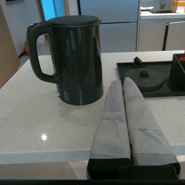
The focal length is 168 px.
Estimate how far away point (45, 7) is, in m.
4.047
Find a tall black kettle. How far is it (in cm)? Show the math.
Position in the image: (76, 59)
Opposite edges: (63, 16), (66, 102)
Size in pixels = sqrt((66 - 63)**2 + (102 - 16)**2) = 86 px
Actual size ~ 23.2 cm
Distance from the camera = focal length * actual size / size in pixels = 168 * 23.2 / 86 = 45.3 cm
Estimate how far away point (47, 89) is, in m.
0.564
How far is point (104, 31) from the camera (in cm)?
187.4
